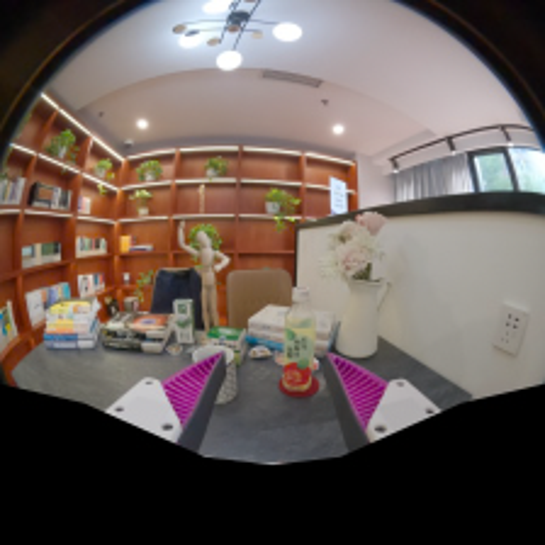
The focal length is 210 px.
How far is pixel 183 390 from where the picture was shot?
0.303 ft

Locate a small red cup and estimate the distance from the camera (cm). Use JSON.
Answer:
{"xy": [298, 378], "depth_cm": 35.6}

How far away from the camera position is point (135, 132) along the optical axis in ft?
5.541

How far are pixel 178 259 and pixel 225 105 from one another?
1.872 m

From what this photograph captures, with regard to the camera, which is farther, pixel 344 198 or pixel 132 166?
pixel 132 166

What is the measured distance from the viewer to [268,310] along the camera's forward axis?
67.6 centimetres

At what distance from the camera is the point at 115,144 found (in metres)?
1.734

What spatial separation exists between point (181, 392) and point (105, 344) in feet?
1.961

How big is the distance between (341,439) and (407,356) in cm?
35.9

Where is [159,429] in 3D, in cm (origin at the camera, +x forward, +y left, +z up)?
(5.4, 4.4, -6.0)

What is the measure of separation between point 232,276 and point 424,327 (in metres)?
0.985

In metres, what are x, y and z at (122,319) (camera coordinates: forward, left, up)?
(0.552, 0.495, -0.159)

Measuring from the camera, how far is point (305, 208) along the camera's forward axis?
2.604 m

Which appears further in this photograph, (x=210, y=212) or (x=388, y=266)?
(x=210, y=212)

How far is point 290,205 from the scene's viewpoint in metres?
2.462

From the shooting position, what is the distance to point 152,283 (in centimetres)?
244.4

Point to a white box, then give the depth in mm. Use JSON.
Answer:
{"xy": [268, 319], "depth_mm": 596}

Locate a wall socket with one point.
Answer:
(512, 324)

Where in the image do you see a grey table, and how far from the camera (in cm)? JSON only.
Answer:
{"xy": [263, 434], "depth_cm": 26.6}

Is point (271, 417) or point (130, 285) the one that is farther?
point (130, 285)

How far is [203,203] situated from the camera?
237.4cm
